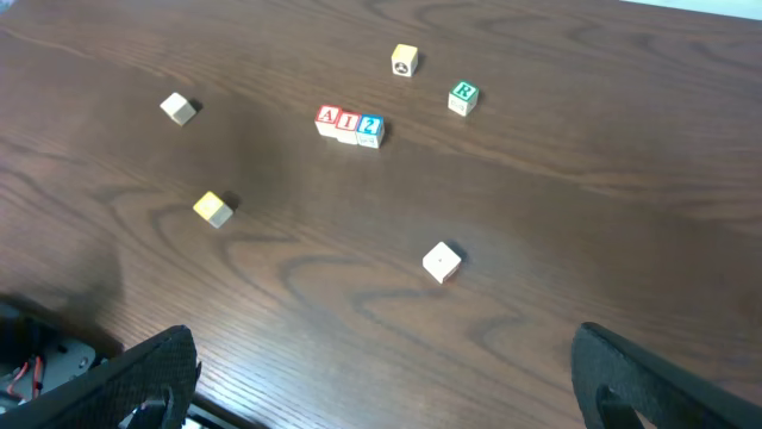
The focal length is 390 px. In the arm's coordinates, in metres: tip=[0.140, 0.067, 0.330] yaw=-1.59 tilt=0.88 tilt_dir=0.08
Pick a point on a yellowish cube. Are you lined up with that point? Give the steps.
Yellowish cube: at (210, 207)
Where the gripper would land if lowered vertically: (417, 388)
Error right in the image ≈ -0.252 m
Error up in the image ≈ 0.205 m
Image right, in the arm's axes = (cos(yaw), sin(yaw)) = (cos(-1.59), sin(-1.59)) = (-0.019, -1.000)
Image up, in the arm's axes = (-sin(yaw), cos(yaw)) = (1.000, -0.019)
Move = error right · image right + error up · image up = -0.252 · (-0.019, -1.000) + 0.205 · (1.000, -0.019) = (0.210, 0.248) m
Target = tip + move = (0.140, 0.067) + (0.210, 0.248) = (0.350, 0.315) m
Distance to move = √(0.210² + 0.248²) = 0.325 m
Lined up (within 0.02 m)? 0.325 ≥ 0.02, so no
